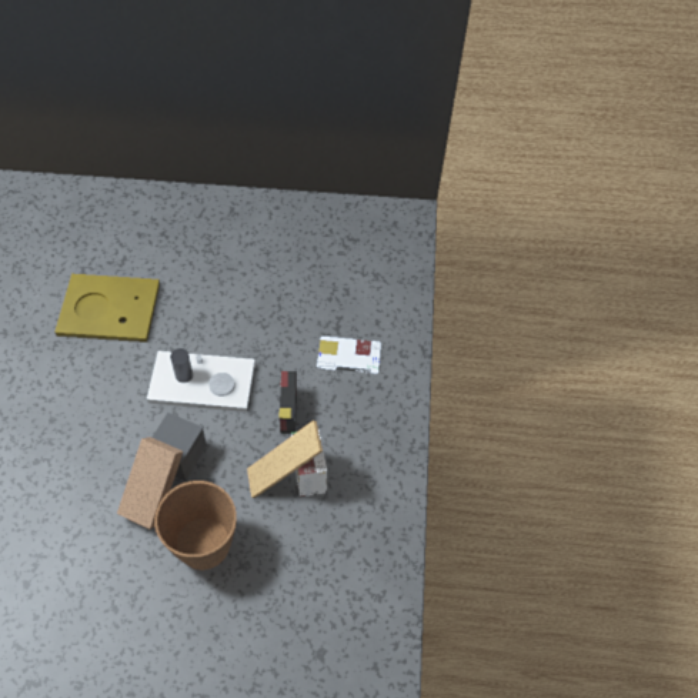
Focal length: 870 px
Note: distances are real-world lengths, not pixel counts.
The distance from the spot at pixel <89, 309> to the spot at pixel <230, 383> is 255 mm.
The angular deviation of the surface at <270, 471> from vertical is 41°.
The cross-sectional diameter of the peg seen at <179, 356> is 26 mm.
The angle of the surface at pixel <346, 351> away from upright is 90°.
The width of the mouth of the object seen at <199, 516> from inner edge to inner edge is 90 mm.
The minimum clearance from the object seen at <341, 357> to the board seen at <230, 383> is 88 mm.
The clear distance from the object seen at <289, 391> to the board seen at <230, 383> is 43 mm.
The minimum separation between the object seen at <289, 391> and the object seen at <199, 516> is 139 mm.
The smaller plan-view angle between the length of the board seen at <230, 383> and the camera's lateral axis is 5°.
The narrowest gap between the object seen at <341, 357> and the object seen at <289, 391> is 44 mm.
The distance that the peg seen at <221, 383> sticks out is 7 mm.
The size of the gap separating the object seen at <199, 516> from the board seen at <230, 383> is 156 mm.
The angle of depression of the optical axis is 56°.
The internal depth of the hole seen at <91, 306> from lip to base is 6 mm.
